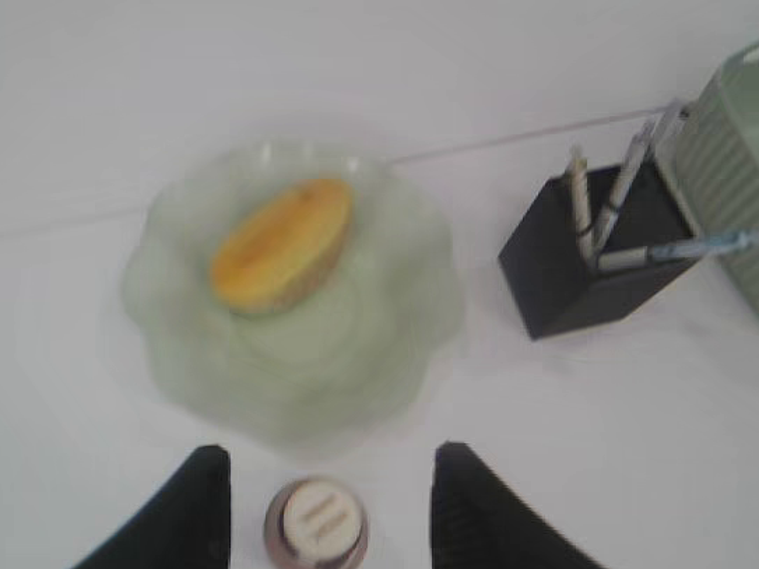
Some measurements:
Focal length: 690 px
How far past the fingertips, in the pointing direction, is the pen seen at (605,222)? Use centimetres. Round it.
approx. 29 centimeters
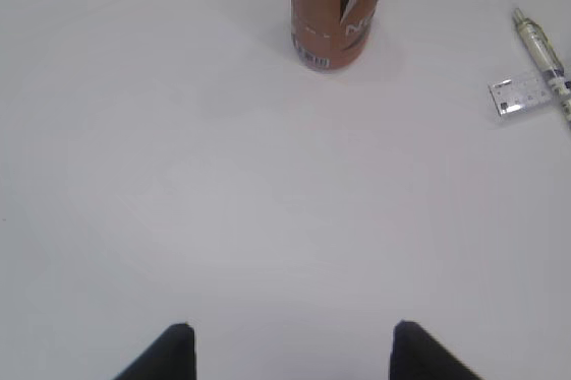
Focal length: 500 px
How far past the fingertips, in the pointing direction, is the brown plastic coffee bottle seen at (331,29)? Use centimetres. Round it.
approx. 24 centimeters
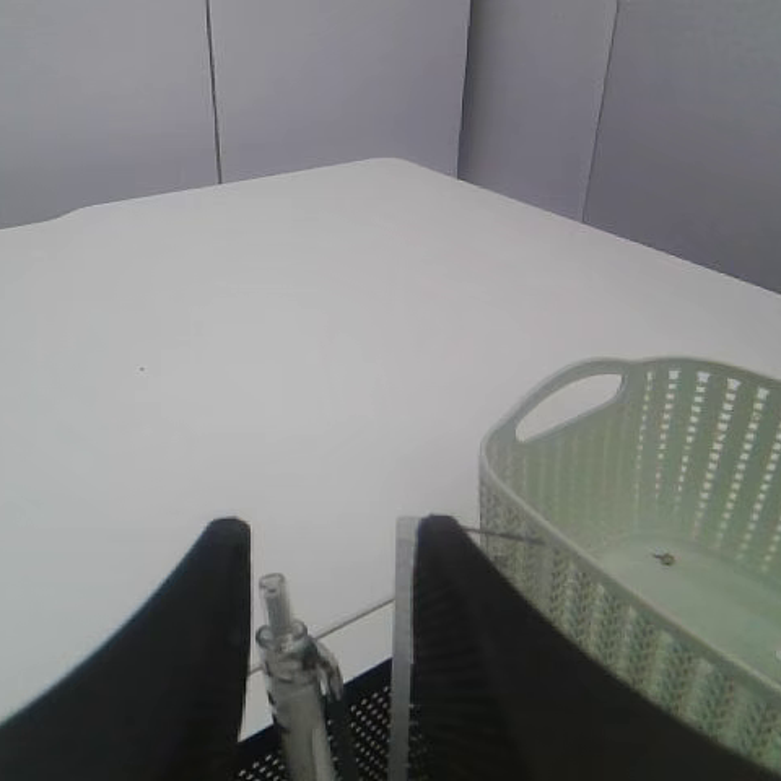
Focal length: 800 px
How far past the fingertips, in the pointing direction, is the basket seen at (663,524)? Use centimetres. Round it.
approx. 23 centimeters
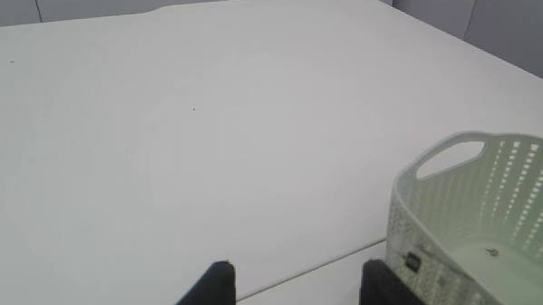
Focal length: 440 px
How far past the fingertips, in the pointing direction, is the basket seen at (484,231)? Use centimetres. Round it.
approx. 22 centimeters
